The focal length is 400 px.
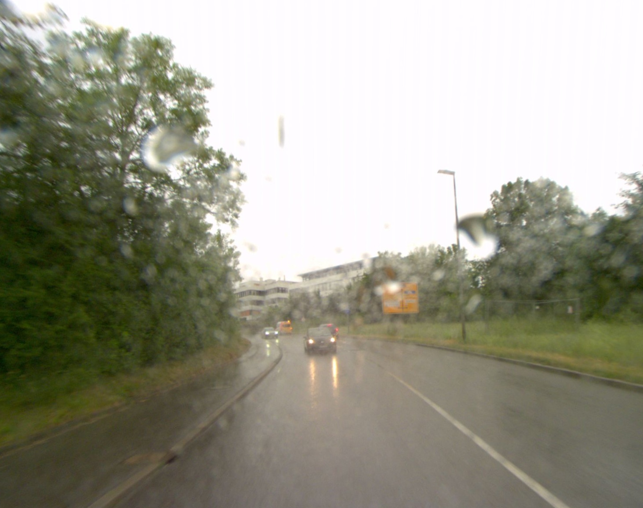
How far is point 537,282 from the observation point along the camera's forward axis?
35836 mm

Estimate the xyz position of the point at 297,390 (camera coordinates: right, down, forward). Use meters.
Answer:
(-0.62, 3.59, 9.98)

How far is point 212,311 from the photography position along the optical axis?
64.9 feet

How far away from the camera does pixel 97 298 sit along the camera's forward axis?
9241 millimetres

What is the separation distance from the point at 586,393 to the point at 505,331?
32.2ft

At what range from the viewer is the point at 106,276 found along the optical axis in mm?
10252

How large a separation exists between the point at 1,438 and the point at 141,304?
586cm

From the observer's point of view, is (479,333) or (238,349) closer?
(479,333)

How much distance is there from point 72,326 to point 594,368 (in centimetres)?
1177

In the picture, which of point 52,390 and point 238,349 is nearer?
point 52,390

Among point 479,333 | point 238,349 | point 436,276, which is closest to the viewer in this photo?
point 479,333

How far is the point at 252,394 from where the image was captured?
984 centimetres

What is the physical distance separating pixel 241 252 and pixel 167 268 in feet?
57.8

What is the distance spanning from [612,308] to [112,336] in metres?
28.6

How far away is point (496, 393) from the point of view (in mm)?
7941

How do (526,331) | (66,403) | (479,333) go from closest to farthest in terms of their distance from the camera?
(66,403), (526,331), (479,333)

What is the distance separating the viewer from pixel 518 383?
888 cm

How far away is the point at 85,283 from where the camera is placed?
350 inches

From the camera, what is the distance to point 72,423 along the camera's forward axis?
6.66 meters

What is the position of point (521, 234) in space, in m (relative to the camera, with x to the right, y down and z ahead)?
(19.16, -1.59, 38.43)

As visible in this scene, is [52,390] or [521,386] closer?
[52,390]

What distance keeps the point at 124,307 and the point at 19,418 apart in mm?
3693

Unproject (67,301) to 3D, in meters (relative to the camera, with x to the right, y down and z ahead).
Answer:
(-4.98, 0.98, 7.96)
